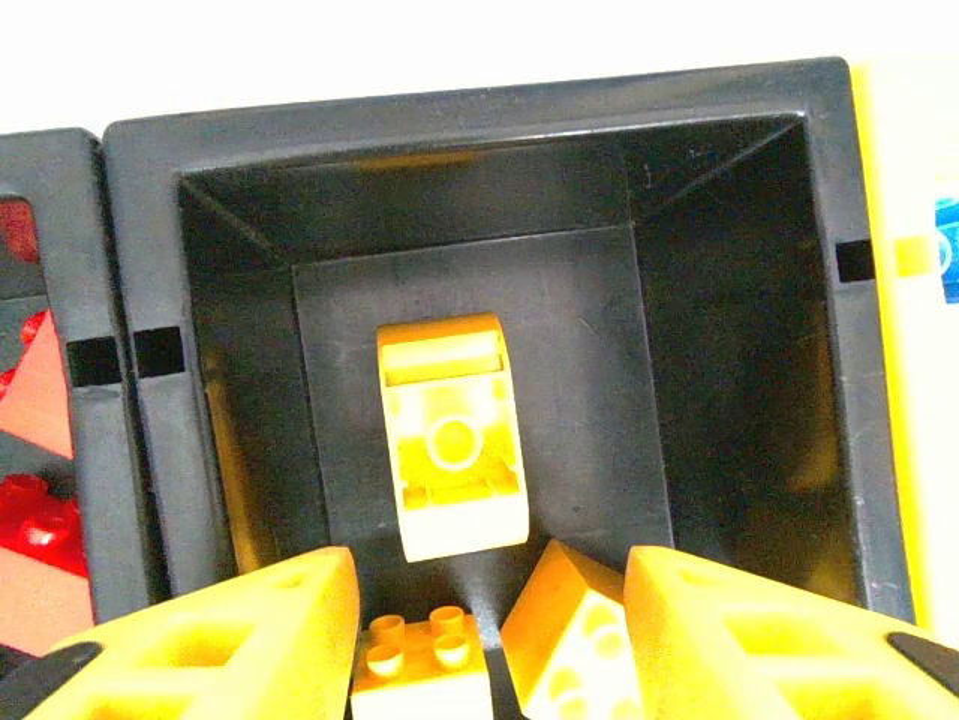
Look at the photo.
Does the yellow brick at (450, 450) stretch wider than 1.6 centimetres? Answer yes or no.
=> Yes.
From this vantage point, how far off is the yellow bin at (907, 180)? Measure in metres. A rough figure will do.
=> Maybe 0.10 metres.
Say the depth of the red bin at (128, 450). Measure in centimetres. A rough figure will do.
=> 9 centimetres, roughly.
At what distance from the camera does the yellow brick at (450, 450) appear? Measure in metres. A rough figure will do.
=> Depth: 0.14 metres.
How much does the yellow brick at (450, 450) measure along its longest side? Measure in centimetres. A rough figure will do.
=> About 6 centimetres, I think.
